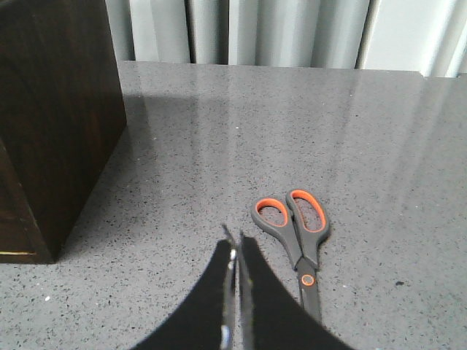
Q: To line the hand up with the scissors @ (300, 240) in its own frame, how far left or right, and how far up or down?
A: Right: 64 mm; down: 114 mm.
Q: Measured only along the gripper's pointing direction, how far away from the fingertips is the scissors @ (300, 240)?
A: 195 mm.
